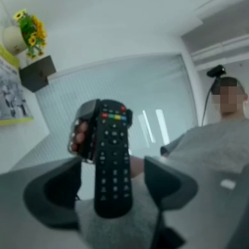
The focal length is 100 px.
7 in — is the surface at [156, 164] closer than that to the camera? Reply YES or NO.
YES

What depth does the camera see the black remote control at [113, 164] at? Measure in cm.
10.5 cm

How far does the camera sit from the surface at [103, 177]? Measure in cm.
9.7 cm

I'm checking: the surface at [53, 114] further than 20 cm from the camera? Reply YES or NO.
YES

